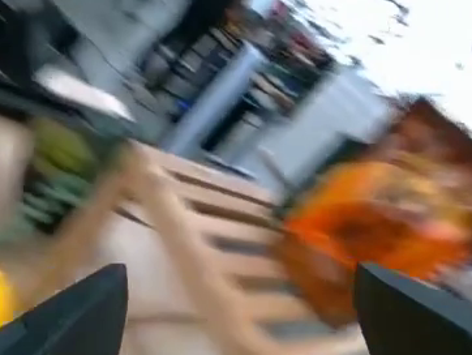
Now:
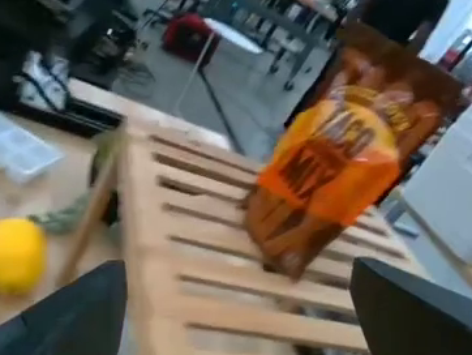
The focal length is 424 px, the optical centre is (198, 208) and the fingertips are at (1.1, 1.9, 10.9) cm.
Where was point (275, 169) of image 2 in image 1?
[321, 225]
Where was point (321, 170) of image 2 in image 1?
[379, 236]
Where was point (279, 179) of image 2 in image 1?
[327, 236]
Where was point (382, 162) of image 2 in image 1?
[444, 237]
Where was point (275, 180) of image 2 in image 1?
[322, 237]
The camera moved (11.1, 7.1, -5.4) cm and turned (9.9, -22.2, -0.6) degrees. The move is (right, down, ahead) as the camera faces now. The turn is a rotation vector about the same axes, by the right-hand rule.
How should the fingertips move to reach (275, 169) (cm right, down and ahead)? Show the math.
Same point in image 1: (321, 225)
Lens distortion: small
Corrected for the turn = (321, 225) rotated by (-9.9, 22.2, 0.6) degrees = (540, 316)
Shift in x = 540 - 275 = 265 px
Pixels from centre = 540 - 198 = 342 px
Depth = (focal length * move right - pixels from centre * move ahead) / shift = (424 * 11.1 - 342 * (-5.4)) / 265 = (4706.4 - (-1846.8)) / 265 = 6553.2 / 265 = 24.7 cm
Right of the camera = (x - centre x) * depth / focal length = (275 - 198) * 24.7 / 424 = 4.5 cm
Down from the camera = (y - centre y) * depth / focal length = (169 - 208) * 24.7 / 424 = -2.3 cm
Offset = (right, down, depth) - fingertips = (4.5, -2.3, 24.7) - (1.1, 1.9, 10.9) = (3.4, -4.2, 13.8) cm
Between the fingers? no
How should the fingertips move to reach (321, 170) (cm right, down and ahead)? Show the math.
Same point in image 1: (379, 236)
Lens distortion: small
Corrected for the turn = (379, 236) rotated by (-9.9, 22.2, 0.6) degrees = (638, 337)
Shift in x = 638 - 321 = 317 px
Pixels from centre = 638 - 198 = 440 px
Depth = (focal length * move right - pixels from centre * move ahead) / shift = (424 * 11.1 - 440 * (-5.4)) / 317 = (4706.4 - (-2376)) / 317 = 7082.4 / 317 = 22.3 cm
Right of the camera = (x - centre x) * depth / focal length = (321 - 198) * 22.3 / 424 = 6.5 cm
Down from the camera = (y - centre y) * depth / focal length = (170 - 208) * 22.3 / 424 = -2.0 cm
Offset = (right, down, depth) - fingertips = (6.5, -2.0, 22.3) - (1.1, 1.9, 10.9) = (5.4, -3.9, 11.4) cm
Between the fingers? no
